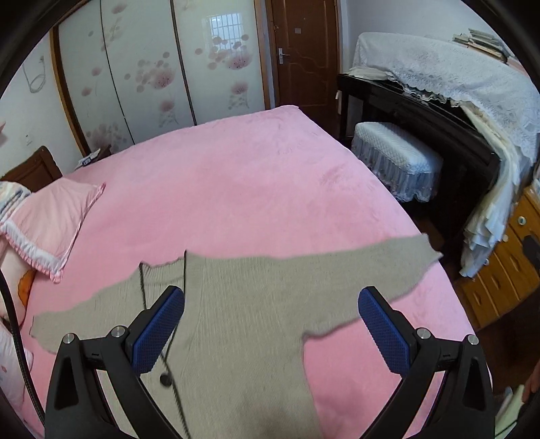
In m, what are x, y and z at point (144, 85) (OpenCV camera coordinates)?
(-1.141, -1.304, 1.277)

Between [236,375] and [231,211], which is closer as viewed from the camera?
[236,375]

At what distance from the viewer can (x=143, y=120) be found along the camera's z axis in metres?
1.516

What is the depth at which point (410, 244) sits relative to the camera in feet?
1.450

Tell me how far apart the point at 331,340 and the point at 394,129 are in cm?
142.1

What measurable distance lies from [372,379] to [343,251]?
29.0 centimetres

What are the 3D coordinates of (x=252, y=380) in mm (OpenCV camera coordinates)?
(-29, 261, 287)

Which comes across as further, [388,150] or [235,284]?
[388,150]

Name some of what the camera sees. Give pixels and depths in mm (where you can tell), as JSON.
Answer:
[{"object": "pink bed", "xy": [236, 189], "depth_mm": 651}, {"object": "cardigan", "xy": [243, 321], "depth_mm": 362}, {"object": "pillow", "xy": [51, 223]}]

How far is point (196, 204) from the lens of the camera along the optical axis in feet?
2.046

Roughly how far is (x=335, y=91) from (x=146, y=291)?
8.834 ft

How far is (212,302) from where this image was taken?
1.282 ft

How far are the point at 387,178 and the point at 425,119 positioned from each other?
47.9 cm

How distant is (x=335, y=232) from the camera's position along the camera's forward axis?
0.498 meters

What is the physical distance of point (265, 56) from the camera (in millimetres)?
1353

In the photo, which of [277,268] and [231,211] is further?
[231,211]

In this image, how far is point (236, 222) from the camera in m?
0.551

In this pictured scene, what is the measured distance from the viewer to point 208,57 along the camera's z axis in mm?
1254
